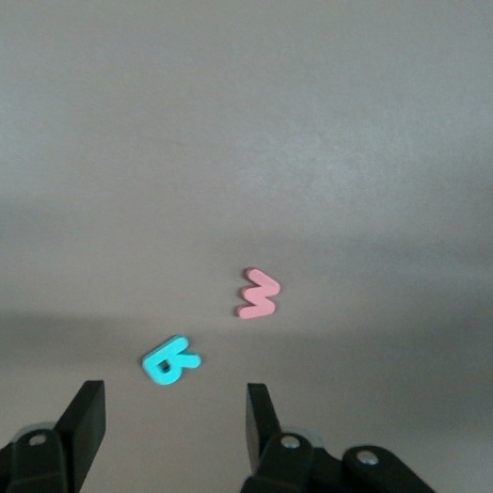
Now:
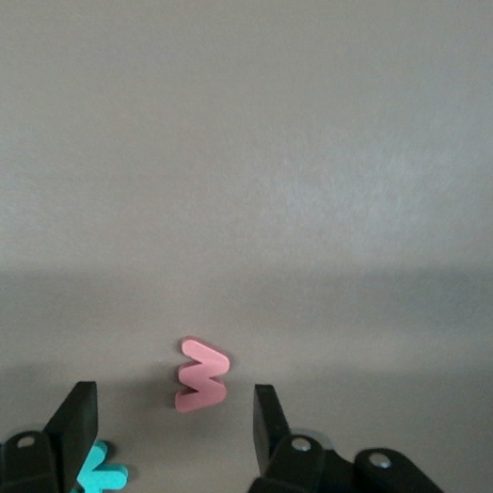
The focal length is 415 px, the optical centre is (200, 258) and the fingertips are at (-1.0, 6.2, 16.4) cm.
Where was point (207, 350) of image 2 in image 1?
[266, 277]
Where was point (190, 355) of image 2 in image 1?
[254, 280]
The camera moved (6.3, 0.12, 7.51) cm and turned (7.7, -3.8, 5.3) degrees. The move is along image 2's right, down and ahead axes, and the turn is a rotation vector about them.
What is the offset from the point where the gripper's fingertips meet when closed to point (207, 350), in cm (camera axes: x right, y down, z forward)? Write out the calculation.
In image 1: (266, 277)
Lens distortion: small
Corrected for the turn = (266, 277) rotated by (-7.7, 3.8, -5.3) degrees = (300, 326)
Disparity in x = 300 − 207 = 93 px
Pixels from centre = 300 − 200 = 100 px
Depth = (focal length × move right − pixels from centre × move ahead) ÷ disparity = (415 × 6.3 − 100 × 7.51) ÷ 93 = (2614.5 − 751) ÷ 93 = 1863.5 ÷ 93 = 20.0 cm
Right of the camera = (x − centre x) × depth ÷ focal length = (207 − 200) × 20.0 ÷ 415 = 0.3 cm
Down from the camera = (y − centre y) × depth ÷ focal length = (350 − 258) × 20.0 ÷ 415 = 4.4 cm
From the fingertips = (right, down, depth) − fingertips = (0.3, 4.4, 20.0) − (-1.0, 6.2, 16.4) = (1.3, -1.8, 3.6) cm
Between the fingers? no
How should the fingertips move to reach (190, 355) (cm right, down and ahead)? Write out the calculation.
In image 1: (254, 280)
Lens distortion: small
Corrected for the turn = (254, 280) rotated by (-7.7, 3.8, -5.3) degrees = (288, 331)
Disparity in x = 288 − 190 = 98 px
Pixels from centre = 288 − 200 = 88 px
Depth = (focal length × move right − pixels from centre × move ahead) ÷ disparity = (415 × 6.3 − 88 × 7.51) ÷ 98 = (2614.5 − 660.88) ÷ 98 = 1953.62 ÷ 98 = 19.9 cm
Right of the camera = (x − centre x) × depth ÷ focal length = (190 − 200) × 19.9 ÷ 415 = -0.5 cm
Down from the camera = (y − centre y) × depth ÷ focal length = (355 − 258) × 19.9 ÷ 415 = 4.7 cm
From the fingertips = (right, down, depth) − fingertips = (-0.5, 4.7, 19.9) − (-1.0, 6.2, 16.4) = (0.5, -1.5, 3.5) cm
Between the fingers? no
